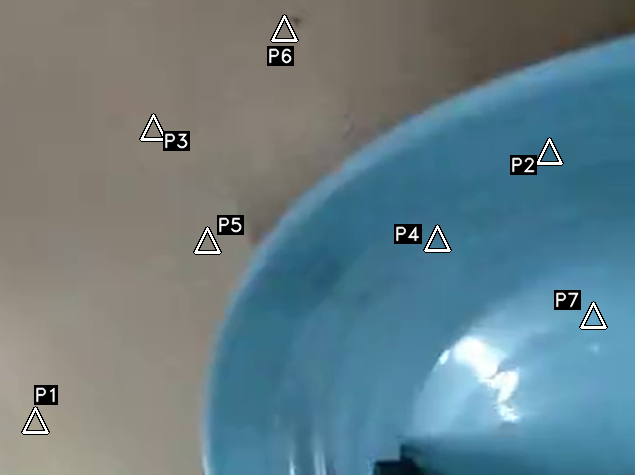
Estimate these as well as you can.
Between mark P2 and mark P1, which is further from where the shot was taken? mark P1
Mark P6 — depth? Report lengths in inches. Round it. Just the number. 5
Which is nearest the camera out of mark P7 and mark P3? mark P7
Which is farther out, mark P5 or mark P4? mark P5
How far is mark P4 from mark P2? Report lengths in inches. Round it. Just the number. 1
